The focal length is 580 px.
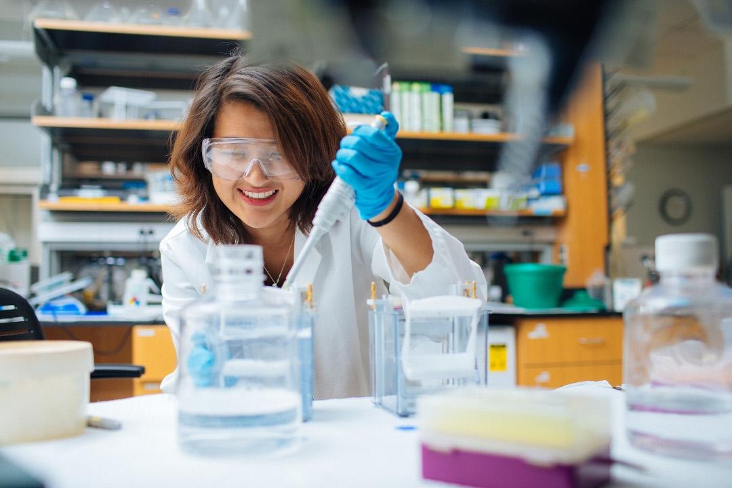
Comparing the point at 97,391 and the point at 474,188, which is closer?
the point at 97,391

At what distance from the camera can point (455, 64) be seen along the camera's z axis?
57cm

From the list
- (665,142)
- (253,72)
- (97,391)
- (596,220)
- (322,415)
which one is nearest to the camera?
(322,415)

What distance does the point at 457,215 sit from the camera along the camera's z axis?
3678 millimetres

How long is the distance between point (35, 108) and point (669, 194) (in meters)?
7.09

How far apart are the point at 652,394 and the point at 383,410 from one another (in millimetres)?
337

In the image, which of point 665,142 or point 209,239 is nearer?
point 209,239

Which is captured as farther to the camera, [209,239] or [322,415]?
[209,239]

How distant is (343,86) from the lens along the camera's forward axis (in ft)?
10.9

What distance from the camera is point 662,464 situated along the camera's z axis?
54cm

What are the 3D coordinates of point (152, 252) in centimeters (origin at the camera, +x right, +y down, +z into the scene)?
(-127, 5, 341)

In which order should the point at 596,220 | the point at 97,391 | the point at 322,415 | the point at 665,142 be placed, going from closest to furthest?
the point at 322,415 → the point at 97,391 → the point at 596,220 → the point at 665,142

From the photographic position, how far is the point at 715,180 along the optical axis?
738cm

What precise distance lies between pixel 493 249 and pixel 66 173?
266 centimetres

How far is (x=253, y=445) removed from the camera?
0.60 metres

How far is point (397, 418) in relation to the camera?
75 centimetres

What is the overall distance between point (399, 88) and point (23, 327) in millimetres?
2394

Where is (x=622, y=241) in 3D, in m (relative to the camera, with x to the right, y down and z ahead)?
(1.72, -0.02, 3.86)

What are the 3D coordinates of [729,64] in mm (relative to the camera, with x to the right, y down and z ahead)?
(3616, -1783, 5727)

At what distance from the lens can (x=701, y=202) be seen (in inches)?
290

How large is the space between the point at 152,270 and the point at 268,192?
232 cm

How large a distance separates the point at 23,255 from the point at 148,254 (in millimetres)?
702

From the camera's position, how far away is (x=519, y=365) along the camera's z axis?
2.87 metres
